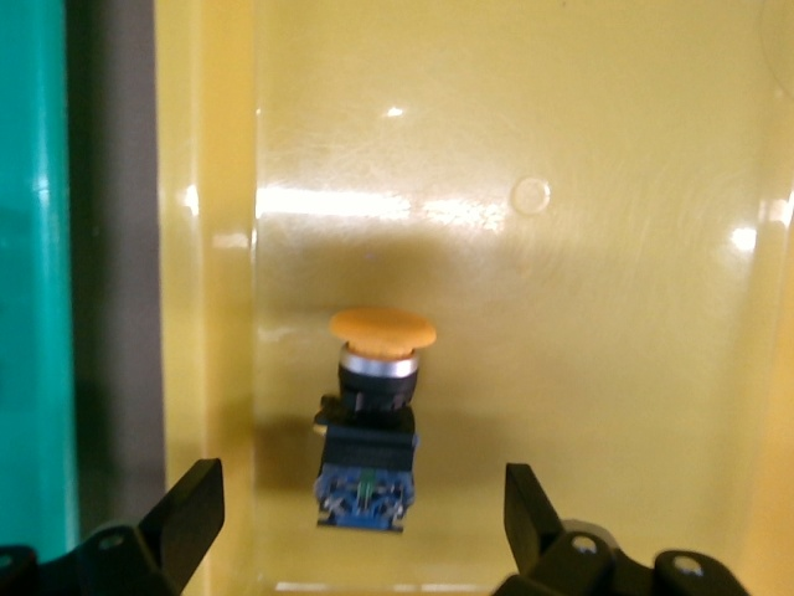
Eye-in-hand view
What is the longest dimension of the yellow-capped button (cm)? 3.9
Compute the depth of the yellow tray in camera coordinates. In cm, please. 18.9
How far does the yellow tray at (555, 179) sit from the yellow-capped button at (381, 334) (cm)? 9.2
